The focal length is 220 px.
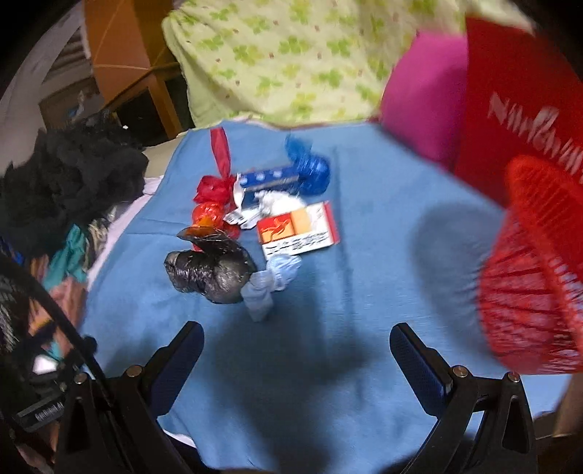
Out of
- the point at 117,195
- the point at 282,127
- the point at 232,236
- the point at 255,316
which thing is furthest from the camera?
the point at 282,127

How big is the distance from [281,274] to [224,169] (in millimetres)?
164

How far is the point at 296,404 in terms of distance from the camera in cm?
15.8

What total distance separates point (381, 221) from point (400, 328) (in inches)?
8.21

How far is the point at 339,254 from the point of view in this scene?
0.255m

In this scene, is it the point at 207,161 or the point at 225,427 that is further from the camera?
the point at 207,161

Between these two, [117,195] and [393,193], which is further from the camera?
[117,195]

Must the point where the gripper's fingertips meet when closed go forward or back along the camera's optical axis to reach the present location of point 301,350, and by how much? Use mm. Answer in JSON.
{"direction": "forward", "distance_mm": 60}

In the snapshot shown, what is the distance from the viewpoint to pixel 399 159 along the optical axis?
1.279 feet

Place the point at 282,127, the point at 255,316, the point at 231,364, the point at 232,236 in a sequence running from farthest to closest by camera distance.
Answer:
the point at 282,127 > the point at 232,236 > the point at 255,316 > the point at 231,364

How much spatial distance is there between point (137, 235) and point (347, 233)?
412mm

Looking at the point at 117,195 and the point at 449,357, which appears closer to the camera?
the point at 449,357

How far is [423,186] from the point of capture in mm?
313

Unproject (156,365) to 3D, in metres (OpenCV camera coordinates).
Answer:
(-0.056, 0.046, 0.068)

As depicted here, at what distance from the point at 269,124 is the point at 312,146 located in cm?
29.1

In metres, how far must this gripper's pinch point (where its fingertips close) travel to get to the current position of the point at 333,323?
0.086

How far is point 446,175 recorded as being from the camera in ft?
1.068

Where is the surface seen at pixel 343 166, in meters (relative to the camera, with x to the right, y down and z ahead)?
(0.094, -0.166, 0.394)

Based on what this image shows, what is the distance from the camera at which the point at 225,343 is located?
20.5 cm

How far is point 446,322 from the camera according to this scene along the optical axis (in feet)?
0.568

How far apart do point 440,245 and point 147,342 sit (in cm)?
38.7

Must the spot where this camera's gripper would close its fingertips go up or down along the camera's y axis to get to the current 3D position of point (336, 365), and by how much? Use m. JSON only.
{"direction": "down", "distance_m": 0.061}

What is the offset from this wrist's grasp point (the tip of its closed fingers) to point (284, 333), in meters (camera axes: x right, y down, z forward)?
(-0.010, 0.041, 0.074)

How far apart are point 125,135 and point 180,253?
3.112ft

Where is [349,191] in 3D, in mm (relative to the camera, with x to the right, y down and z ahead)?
(87, -97, 334)

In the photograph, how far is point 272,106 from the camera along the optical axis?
69.4 cm

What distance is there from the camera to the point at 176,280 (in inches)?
9.20
